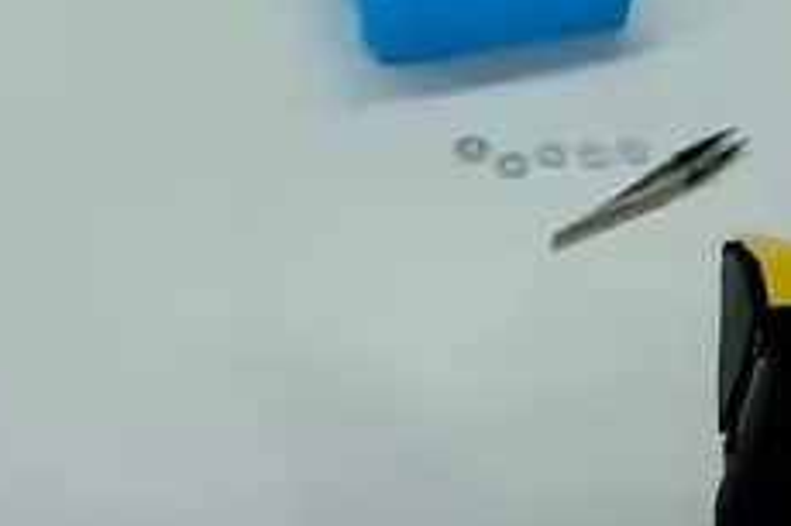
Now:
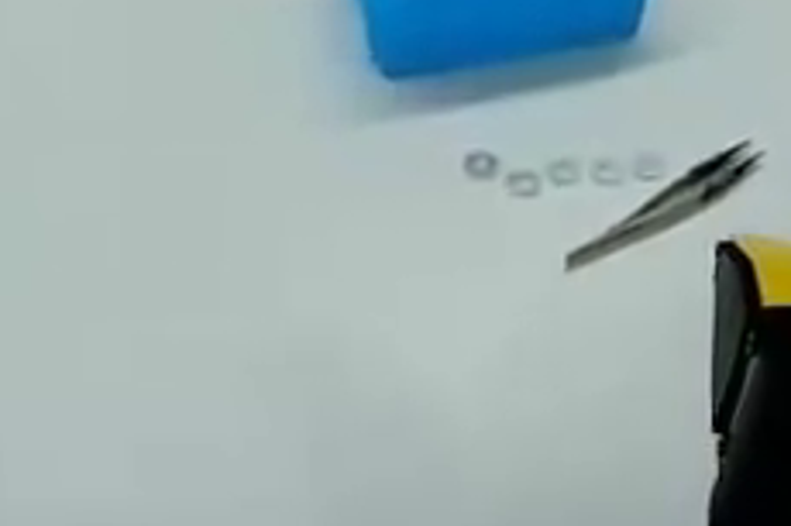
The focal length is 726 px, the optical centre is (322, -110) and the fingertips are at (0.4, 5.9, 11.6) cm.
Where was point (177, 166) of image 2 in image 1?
[173, 150]
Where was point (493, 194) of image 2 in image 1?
[483, 176]
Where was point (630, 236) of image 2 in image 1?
[615, 217]
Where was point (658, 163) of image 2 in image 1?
[644, 147]
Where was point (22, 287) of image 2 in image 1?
[18, 271]
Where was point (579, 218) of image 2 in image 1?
[566, 199]
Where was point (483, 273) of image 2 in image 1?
[472, 258]
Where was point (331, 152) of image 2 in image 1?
[324, 140]
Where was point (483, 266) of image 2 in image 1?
[472, 251]
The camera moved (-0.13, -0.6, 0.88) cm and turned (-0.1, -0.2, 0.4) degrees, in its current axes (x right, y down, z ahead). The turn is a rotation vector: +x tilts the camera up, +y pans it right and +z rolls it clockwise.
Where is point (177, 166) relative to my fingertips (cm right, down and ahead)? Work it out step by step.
In image 1: (173, 150)
Lens distortion: too large to triangulate
Depth ≈ 31.3 cm
Right of the camera ≈ -6.7 cm
Down from the camera ≈ 12.7 cm
From the fingertips = (right, down, depth) - fingertips = (-6.7, 12.7, 31.3) - (0.4, 5.9, 11.6) = (-7.1, 6.8, 19.7) cm
Between the fingers? no
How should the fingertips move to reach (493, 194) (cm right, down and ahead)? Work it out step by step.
In image 1: (483, 176)
Lens distortion: too large to triangulate
Depth ≈ 29.4 cm
Right of the camera ≈ 7.5 cm
Down from the camera ≈ 13.4 cm
From the fingertips = (right, down, depth) - fingertips = (7.5, 13.4, 29.4) - (0.4, 5.9, 11.6) = (7.1, 7.5, 17.8) cm
Between the fingers? no
